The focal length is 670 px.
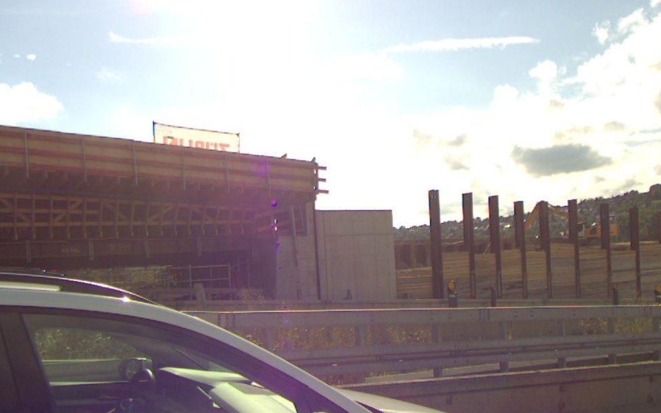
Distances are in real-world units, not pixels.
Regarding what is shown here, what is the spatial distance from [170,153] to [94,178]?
288 cm

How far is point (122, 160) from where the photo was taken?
22.9m

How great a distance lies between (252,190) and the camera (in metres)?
26.9

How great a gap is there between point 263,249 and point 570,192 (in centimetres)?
1923

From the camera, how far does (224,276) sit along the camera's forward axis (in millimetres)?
30954

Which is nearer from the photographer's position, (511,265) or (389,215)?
(389,215)

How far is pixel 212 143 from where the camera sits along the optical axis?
25112 millimetres

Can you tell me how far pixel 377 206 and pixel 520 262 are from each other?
9390 millimetres

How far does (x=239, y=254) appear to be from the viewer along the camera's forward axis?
28722 millimetres

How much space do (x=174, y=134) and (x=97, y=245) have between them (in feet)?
16.2

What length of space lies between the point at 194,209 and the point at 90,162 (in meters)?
7.12

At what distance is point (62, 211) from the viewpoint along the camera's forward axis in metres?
25.9

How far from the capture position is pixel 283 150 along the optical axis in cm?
2922

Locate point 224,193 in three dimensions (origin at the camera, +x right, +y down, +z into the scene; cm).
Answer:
(-422, -48, 2636)

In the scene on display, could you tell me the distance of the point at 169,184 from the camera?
2484 cm

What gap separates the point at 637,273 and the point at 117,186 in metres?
32.3

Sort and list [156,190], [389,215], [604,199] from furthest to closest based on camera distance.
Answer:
[604,199] → [389,215] → [156,190]

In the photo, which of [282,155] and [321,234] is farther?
[321,234]

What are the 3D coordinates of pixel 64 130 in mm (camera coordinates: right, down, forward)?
(-8762, -2397, 21786)

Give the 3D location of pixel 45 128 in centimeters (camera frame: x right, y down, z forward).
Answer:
(-924, -243, 2144)

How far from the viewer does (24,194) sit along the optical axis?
2525cm

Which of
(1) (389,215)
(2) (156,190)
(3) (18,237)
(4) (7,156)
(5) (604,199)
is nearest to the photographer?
(4) (7,156)

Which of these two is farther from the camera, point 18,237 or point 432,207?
point 432,207
